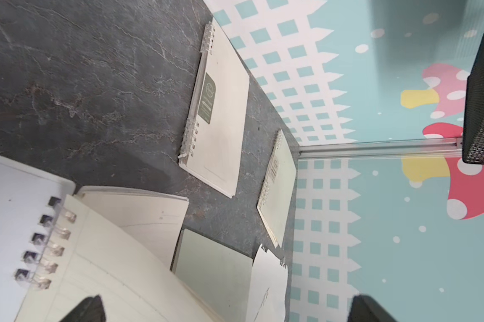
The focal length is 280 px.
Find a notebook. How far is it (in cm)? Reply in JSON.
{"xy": [216, 116], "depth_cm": 40.9}
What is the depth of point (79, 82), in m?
0.240
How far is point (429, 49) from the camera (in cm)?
47.9
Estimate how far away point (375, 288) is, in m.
0.704
